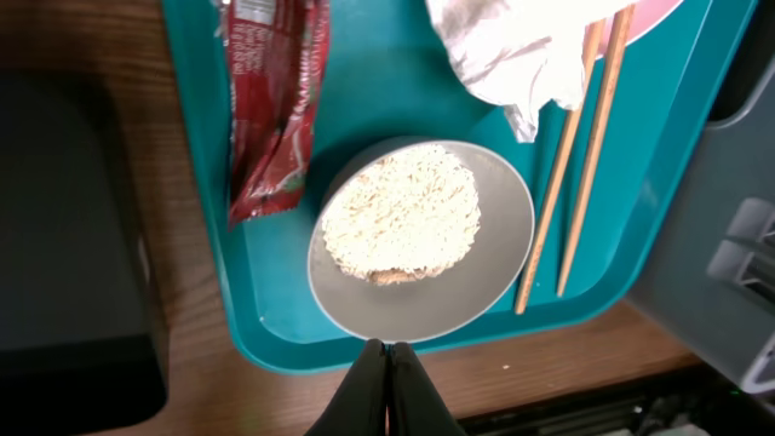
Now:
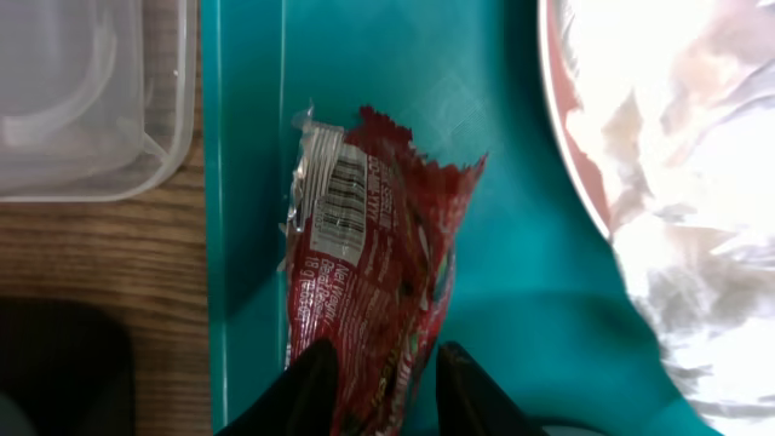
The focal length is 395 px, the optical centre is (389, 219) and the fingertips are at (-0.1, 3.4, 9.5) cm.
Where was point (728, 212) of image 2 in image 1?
out of view
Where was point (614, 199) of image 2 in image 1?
out of view
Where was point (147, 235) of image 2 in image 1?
[106, 12]
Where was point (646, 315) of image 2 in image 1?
[440, 34]
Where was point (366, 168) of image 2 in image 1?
out of view
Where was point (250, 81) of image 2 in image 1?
out of view
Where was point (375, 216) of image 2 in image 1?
out of view
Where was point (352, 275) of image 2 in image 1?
[269, 32]
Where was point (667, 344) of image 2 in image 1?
[447, 46]
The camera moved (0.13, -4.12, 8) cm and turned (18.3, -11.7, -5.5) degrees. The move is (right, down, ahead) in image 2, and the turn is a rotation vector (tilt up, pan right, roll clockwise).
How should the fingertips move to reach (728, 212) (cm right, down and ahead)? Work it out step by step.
Same point in image 1: out of view, so can't triangulate
Depth: about 8.0 cm
Right of the camera = (x - centre x) * depth / focal length = (728 - 389) * 8.0 / 395 = 6.9 cm
Down from the camera = (y - centre y) * depth / focal length = (212 - 219) * 8.0 / 395 = -0.1 cm
From the fingertips = (right, down, depth) - fingertips = (6.9, -0.1, 8.0) - (-0.1, 3.4, 9.5) = (7.0, -3.5, -1.5) cm
Between the fingers? no
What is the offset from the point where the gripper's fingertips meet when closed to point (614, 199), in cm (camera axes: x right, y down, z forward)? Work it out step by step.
Same point in image 1: out of view, so can't triangulate
Depth: about 9.2 cm
Right of the camera = (x - centre x) * depth / focal length = (614 - 389) * 9.2 / 395 = 5.2 cm
Down from the camera = (y - centre y) * depth / focal length = (199 - 219) * 9.2 / 395 = -0.5 cm
From the fingertips = (right, down, depth) - fingertips = (5.2, -0.5, 9.2) - (-0.1, 3.4, 9.5) = (5.3, -3.9, -0.3) cm
Between the fingers? no
